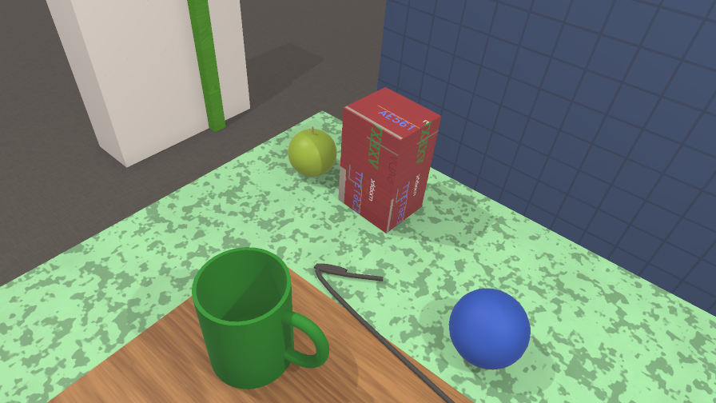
* **depth to the ball seen at column 489, row 329 (cm):** 37.0
* **nearer the camera, the mug seen at column 247, row 297 or the spot at pixel column 302, row 63:** mug seen at column 247, row 297
* **the spot at pixel column 528, row 189 camera distance (cm):** 71.6
* **the box seen at column 386, row 157 observed depth (cm):** 46.1
* **the spot at pixel column 176, row 109 depth from viewpoint (cm):** 159.0
* **the spot at pixel column 369, row 149 camera range (cm):** 47.3
